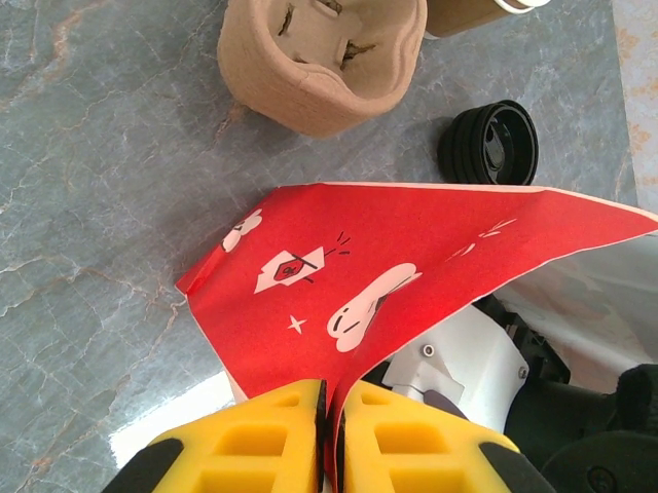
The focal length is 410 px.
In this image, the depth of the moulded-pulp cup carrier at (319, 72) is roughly 21.6 cm.
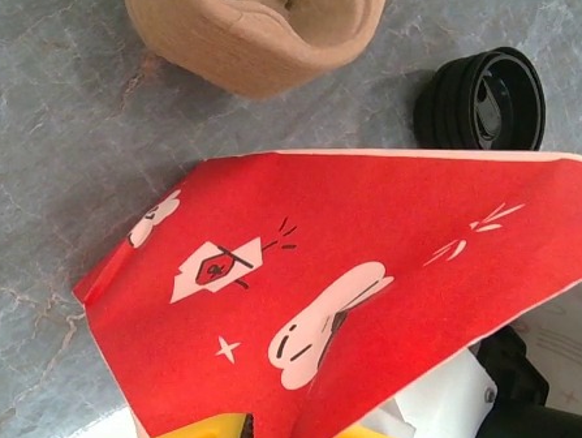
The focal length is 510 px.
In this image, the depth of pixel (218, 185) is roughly 23.2 cm.
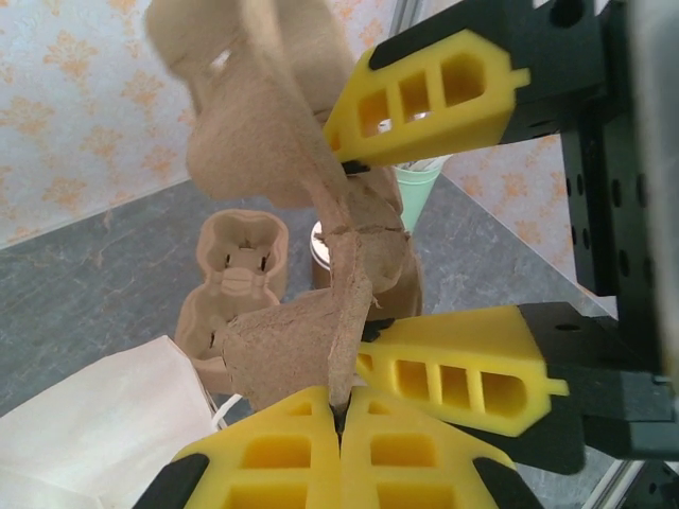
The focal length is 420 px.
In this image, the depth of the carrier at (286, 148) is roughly 9.2 cm.
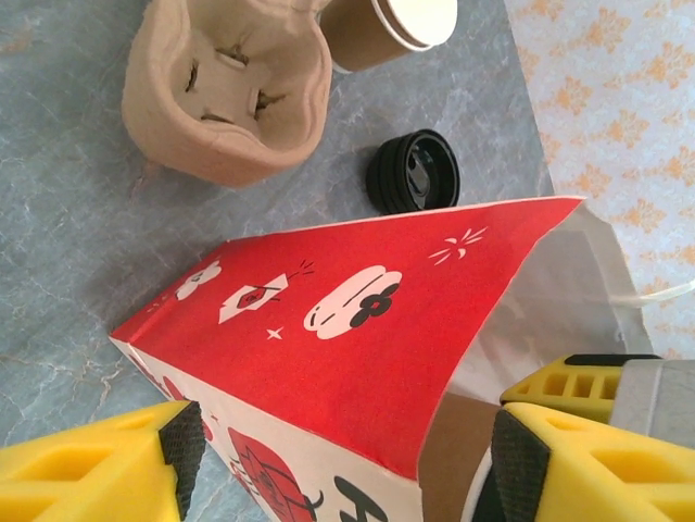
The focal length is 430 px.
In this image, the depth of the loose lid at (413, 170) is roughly 41.5 cm.
